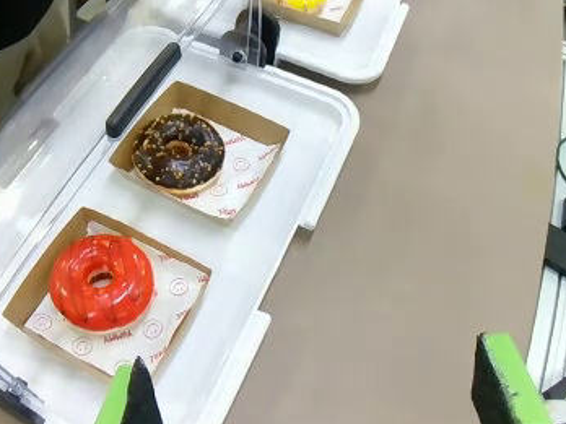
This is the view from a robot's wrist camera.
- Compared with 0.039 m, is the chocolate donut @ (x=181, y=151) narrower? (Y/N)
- N
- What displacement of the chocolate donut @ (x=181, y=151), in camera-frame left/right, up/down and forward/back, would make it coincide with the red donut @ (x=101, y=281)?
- 0.061 m left / 0.119 m down / 0.083 m back
